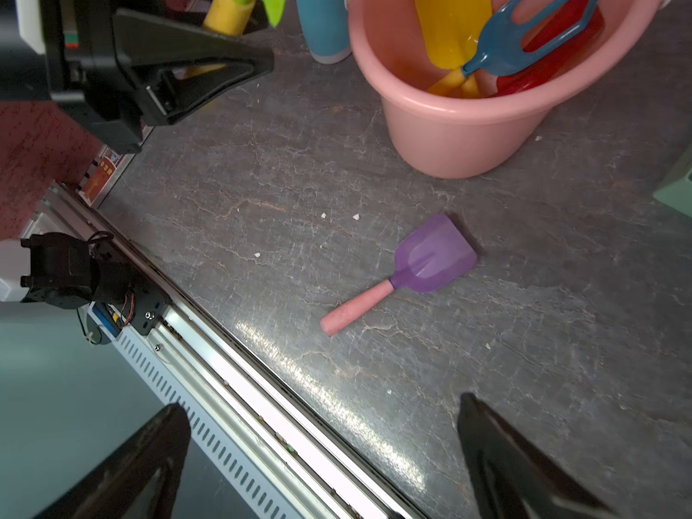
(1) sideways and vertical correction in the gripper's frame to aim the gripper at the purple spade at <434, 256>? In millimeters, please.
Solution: Right by 138 millimeters, down by 75 millimeters
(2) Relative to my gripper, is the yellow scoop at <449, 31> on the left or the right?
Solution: Right
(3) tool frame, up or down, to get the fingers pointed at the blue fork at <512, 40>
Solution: Up
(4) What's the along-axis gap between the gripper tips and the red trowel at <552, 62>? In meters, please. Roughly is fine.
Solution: About 0.25 meters
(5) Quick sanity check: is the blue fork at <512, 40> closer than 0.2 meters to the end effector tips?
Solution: No
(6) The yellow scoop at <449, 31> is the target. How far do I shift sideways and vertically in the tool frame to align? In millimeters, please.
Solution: Right by 143 millimeters, up by 150 millimeters
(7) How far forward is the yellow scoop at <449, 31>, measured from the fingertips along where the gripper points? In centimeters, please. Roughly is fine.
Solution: About 33 centimeters
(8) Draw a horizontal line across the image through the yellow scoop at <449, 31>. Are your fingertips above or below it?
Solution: Below
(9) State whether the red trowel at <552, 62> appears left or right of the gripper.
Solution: Right
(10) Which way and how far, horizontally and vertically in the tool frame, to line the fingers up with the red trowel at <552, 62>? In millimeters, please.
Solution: Right by 210 millimeters, up by 115 millimeters
